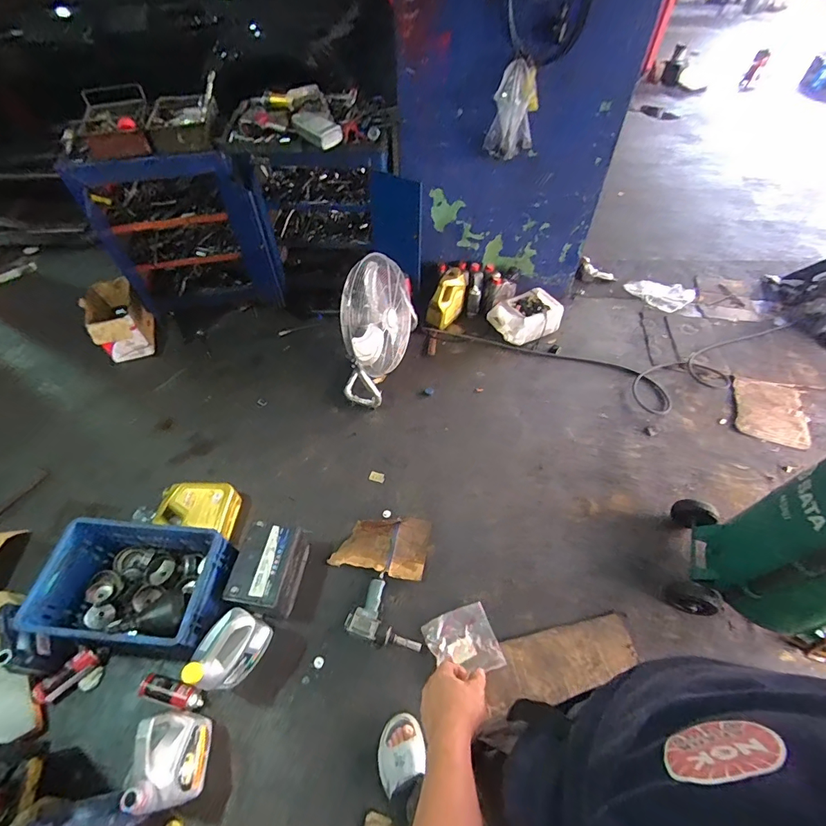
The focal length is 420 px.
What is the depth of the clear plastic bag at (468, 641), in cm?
137.6
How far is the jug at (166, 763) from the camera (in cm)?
107.0
